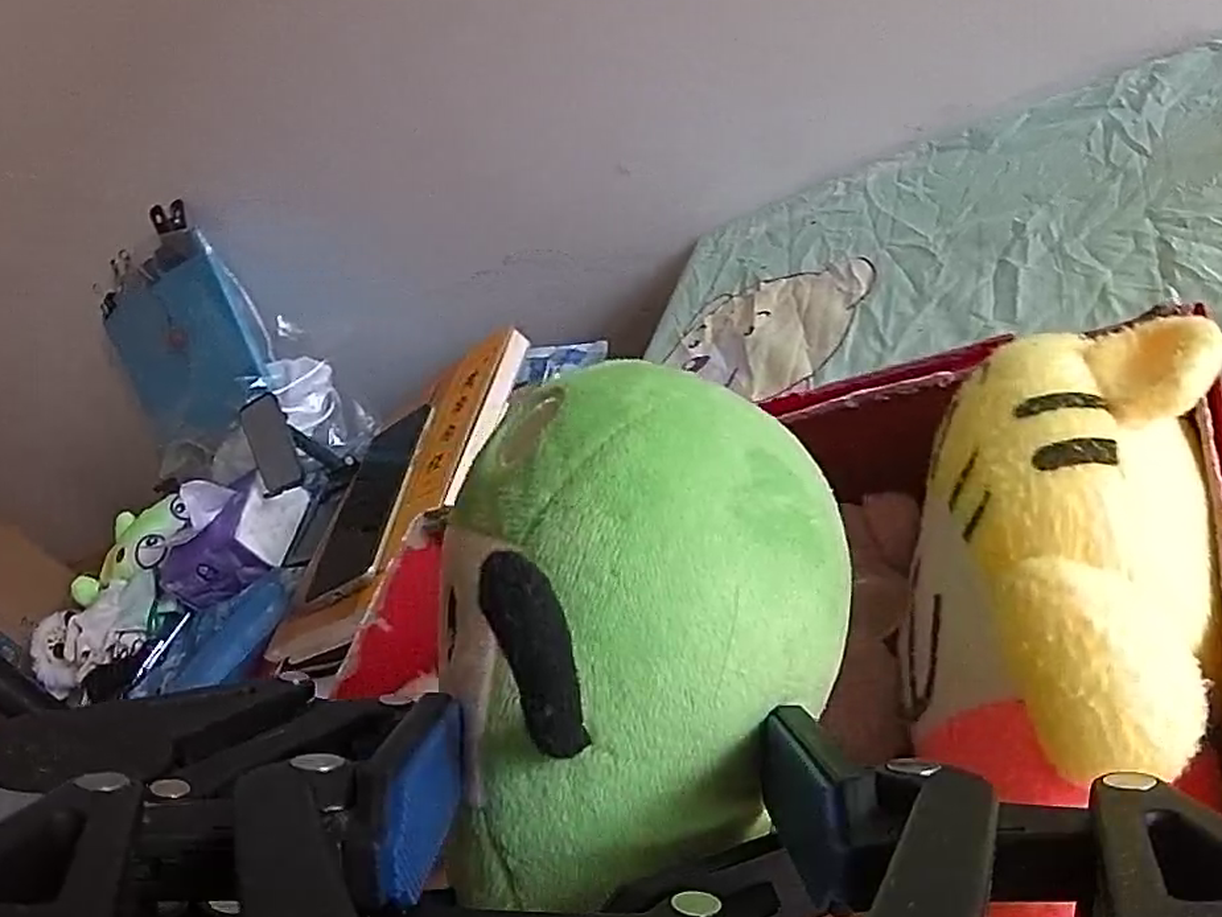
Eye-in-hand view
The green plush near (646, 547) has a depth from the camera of 13.5 centimetres.
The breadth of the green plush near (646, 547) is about 6.1 centimetres.
